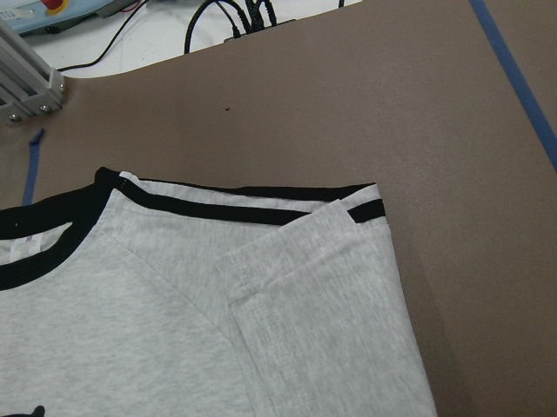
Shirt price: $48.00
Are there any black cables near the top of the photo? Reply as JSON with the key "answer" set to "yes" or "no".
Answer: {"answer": "yes"}
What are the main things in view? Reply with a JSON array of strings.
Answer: ["grey shirt with black trim", "brown work surface", "blue tape", "black cables", "silver metal frame"]
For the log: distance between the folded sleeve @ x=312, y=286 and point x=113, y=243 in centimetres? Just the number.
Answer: 15.6
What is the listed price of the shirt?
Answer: The shirt is listed at $48.00.
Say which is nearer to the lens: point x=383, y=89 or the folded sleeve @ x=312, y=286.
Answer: folded sleeve @ x=312, y=286
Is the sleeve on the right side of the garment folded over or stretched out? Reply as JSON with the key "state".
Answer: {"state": "folded over"}
